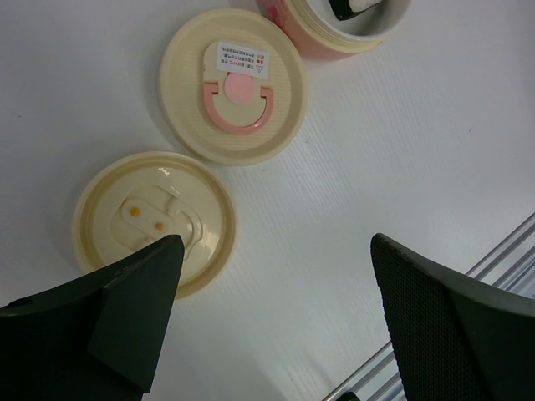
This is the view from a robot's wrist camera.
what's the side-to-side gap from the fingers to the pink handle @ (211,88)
Left by 0.05 m.

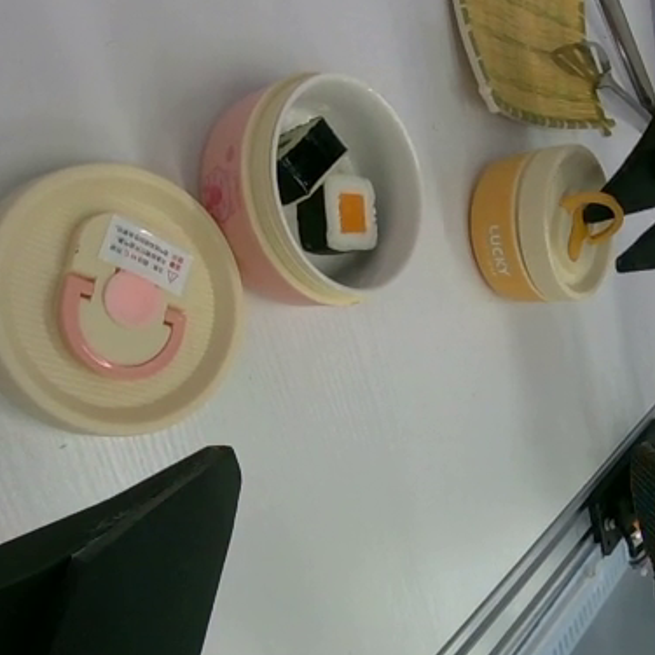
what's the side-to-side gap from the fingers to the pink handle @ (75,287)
Left by 0.14 m.

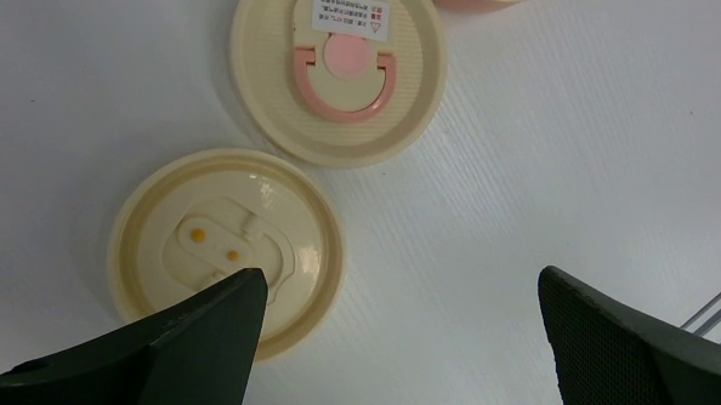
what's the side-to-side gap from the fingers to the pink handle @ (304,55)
Left by 0.05 m.

